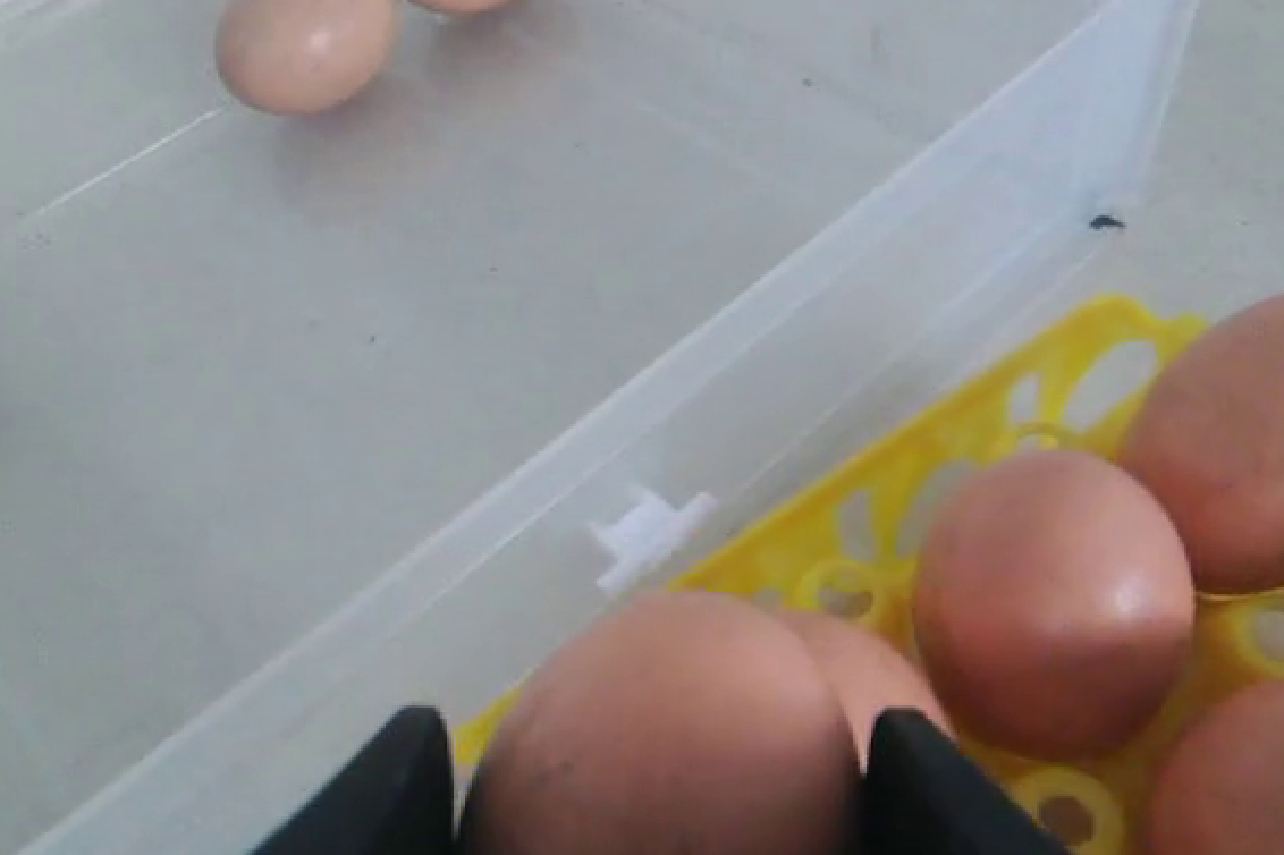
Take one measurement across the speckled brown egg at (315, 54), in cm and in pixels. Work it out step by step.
Real size ≈ 4.7 cm
Endpoints: (216, 54), (389, 54)
Size in pixels = 389 − 216 = 173 px
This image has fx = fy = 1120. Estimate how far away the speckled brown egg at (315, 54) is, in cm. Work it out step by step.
Distance = focal length × real size ÷ size in pixels = 1120 × 4.7 ÷ 173 = 30.4 cm
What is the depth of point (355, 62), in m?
0.32
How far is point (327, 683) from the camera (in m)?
0.17
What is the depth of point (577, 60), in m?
0.36
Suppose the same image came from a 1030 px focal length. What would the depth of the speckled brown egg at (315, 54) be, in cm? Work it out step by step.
Distance = focal length × real size ÷ size in pixels = 1030 × 4.7 ÷ 173 = 28.0 cm
